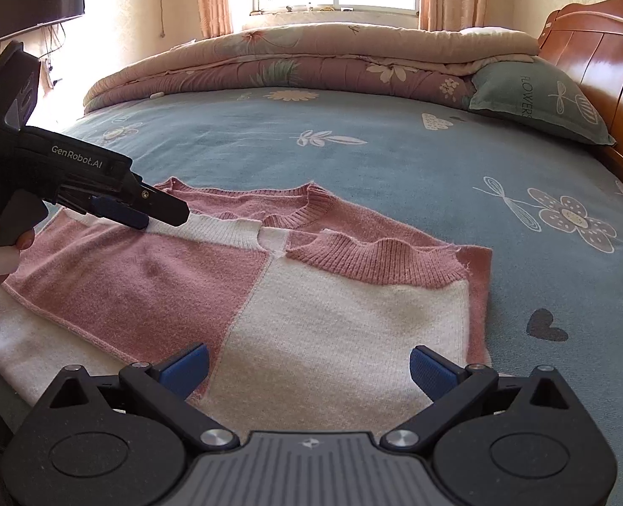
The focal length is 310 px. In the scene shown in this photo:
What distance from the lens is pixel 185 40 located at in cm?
216.8

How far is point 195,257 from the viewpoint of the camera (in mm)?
227

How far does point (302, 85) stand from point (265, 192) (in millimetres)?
697

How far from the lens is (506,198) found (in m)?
0.35

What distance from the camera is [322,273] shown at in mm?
218

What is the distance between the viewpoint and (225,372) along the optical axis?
0.16 metres

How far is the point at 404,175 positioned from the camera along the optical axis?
1.270ft

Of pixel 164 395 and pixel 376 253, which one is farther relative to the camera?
pixel 376 253

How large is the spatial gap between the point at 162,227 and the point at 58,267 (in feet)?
0.38

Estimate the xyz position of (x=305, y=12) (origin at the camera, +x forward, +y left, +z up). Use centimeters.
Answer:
(194.8, 4.4, 191.0)

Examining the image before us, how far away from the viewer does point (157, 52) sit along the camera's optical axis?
1.97m

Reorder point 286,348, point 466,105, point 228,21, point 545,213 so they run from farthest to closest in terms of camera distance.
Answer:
point 228,21, point 466,105, point 545,213, point 286,348

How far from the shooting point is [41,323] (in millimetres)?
187

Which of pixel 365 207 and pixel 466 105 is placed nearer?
pixel 365 207

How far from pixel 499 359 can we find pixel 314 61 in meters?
0.94

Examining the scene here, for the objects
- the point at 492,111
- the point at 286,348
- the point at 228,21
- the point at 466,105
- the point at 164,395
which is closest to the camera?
the point at 164,395

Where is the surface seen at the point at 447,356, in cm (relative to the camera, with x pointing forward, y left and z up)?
(15.6, -7.6, -5.7)

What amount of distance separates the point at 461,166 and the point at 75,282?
0.49 metres

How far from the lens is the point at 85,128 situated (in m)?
0.76

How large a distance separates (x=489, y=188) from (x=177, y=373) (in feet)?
1.35

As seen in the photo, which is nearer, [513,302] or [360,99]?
[513,302]

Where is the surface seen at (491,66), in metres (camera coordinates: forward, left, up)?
(0.660, -0.498, 0.531)

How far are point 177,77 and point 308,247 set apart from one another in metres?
1.09
